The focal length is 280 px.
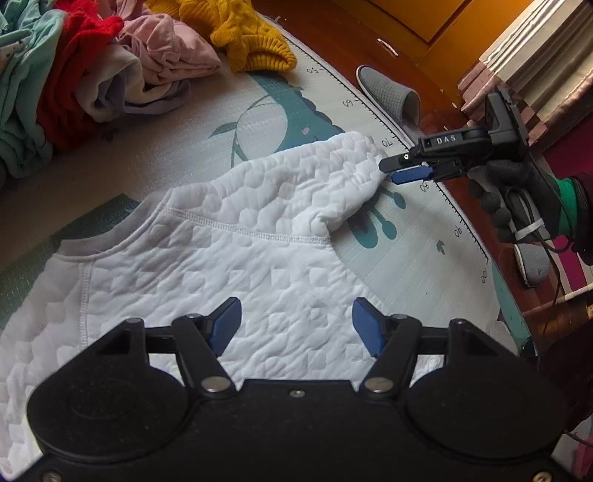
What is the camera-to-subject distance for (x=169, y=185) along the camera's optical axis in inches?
9.54

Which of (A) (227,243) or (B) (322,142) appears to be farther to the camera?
(B) (322,142)

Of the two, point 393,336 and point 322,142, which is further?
point 322,142

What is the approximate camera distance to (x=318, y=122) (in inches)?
14.70

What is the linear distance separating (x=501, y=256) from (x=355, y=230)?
1.342 feet

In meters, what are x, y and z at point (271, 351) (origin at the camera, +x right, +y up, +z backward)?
(-0.023, -0.089, -0.210)

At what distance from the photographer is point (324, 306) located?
0.24 m

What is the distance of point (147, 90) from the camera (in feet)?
0.76

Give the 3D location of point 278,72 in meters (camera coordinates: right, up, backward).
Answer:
(-0.034, 0.277, -0.393)

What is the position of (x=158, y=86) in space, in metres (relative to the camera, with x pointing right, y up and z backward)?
(-0.157, 0.172, -0.242)

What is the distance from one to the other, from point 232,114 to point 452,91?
0.88 meters

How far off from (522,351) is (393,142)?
492 millimetres

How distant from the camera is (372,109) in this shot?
1.519ft

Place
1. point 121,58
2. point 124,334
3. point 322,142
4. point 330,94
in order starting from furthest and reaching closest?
point 330,94 > point 322,142 > point 121,58 > point 124,334

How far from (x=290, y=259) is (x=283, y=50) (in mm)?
338

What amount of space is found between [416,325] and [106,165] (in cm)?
28.8

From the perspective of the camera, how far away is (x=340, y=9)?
0.80 meters

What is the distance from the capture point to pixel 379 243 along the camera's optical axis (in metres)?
0.33

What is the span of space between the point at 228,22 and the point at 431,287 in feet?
1.47

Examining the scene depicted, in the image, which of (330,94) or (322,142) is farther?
(330,94)

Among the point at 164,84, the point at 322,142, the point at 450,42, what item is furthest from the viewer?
the point at 450,42

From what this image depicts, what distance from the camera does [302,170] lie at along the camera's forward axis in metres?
0.29

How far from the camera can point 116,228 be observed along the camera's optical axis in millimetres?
180
